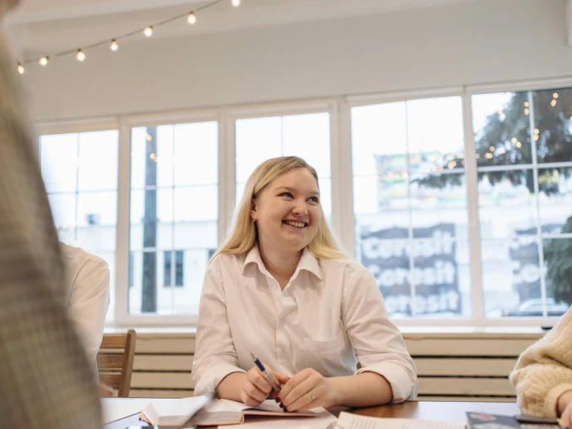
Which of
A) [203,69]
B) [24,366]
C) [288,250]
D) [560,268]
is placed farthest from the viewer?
[203,69]

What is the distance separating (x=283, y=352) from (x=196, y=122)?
293cm

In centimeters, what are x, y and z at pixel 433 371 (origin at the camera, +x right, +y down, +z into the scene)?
(86, 91, 319)

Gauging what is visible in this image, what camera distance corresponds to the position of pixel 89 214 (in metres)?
4.49

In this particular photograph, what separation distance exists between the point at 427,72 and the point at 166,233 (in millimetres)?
2293

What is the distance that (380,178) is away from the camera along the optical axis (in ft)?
13.0

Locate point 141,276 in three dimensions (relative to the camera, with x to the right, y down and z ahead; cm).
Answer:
(-114, 49, 432)

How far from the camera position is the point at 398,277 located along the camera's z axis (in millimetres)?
3859

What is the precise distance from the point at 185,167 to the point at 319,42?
1.40 m

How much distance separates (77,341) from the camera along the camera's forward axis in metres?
0.30

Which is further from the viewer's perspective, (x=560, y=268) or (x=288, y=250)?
(x=560, y=268)

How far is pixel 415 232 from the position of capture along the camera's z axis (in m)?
3.85

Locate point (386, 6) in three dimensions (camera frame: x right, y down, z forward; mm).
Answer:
(713, -1476, 3891)

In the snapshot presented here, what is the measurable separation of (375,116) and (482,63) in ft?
2.66

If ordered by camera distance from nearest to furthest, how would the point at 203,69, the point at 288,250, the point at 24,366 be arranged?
1. the point at 24,366
2. the point at 288,250
3. the point at 203,69

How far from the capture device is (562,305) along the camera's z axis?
11.8 feet

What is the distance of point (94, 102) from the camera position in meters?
4.47

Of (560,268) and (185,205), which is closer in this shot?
(560,268)

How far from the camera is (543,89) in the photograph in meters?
3.75

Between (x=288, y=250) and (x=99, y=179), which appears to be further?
(x=99, y=179)

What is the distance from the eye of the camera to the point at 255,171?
196 centimetres

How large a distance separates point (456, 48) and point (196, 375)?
3110 millimetres

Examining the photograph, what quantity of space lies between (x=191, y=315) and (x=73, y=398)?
3.97m
